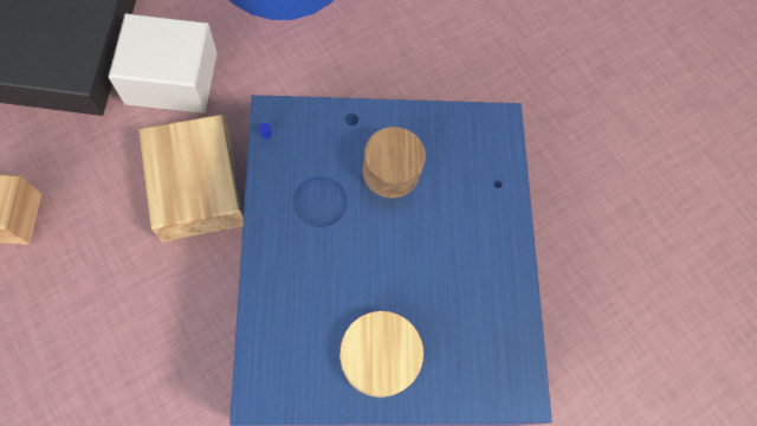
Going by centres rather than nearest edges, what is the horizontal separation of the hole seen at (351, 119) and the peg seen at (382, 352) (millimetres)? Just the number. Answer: 114
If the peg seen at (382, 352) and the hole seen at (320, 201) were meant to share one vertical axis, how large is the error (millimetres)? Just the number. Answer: 75
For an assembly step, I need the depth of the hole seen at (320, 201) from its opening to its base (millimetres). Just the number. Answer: 4
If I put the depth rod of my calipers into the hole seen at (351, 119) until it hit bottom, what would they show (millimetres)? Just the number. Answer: 5
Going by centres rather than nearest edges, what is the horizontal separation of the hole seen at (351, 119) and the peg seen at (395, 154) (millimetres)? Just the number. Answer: 33
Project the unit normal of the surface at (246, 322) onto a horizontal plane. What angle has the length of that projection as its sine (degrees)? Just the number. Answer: 0
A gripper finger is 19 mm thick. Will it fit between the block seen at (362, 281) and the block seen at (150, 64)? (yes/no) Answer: yes
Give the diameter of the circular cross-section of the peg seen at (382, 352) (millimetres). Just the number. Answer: 35
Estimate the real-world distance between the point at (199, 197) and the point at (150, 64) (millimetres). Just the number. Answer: 79
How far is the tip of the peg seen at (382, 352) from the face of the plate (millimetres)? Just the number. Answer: 9
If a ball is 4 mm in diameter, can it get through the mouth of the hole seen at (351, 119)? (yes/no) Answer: yes
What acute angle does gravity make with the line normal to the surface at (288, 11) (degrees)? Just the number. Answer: 90
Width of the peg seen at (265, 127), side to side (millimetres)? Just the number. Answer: 5
